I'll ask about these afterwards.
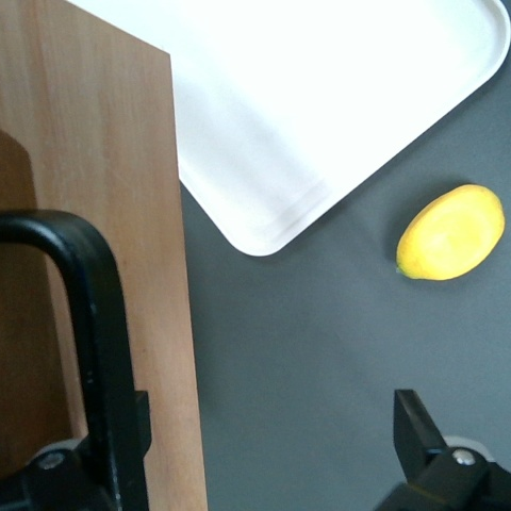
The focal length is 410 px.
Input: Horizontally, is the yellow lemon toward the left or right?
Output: right
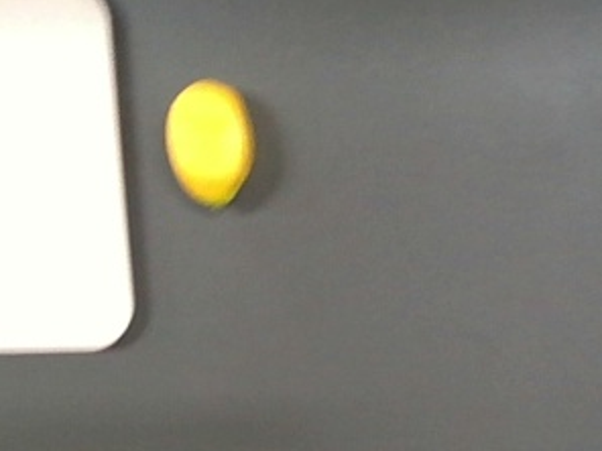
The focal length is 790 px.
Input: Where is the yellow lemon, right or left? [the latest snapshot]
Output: left
